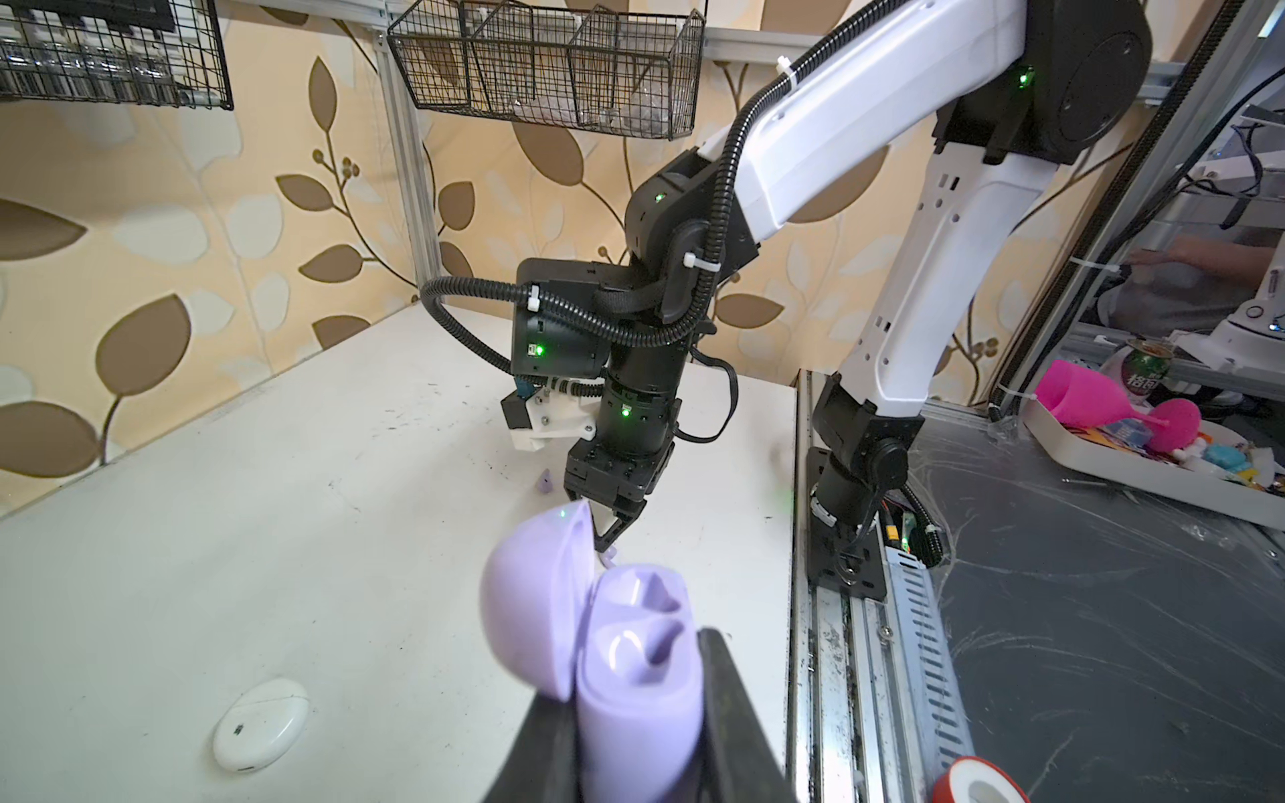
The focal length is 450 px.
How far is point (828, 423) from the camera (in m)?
0.429
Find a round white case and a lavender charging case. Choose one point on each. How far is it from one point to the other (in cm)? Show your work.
Round white case: at (260, 723), depth ≈ 28.6 cm
Lavender charging case: at (630, 687), depth ≈ 6.2 cm
Gap in the image plane ≈ 28.8 cm
Depth gap = 28.6 − 6.2 = 22.4 cm
Straight-line distance = √(gap in the image plane² + depth gap²) = √(28.8² + 22.4²) = 36.5 cm
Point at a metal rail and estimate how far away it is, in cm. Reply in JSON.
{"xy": [835, 625], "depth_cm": 39.4}
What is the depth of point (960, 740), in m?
0.327
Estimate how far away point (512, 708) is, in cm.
32.3
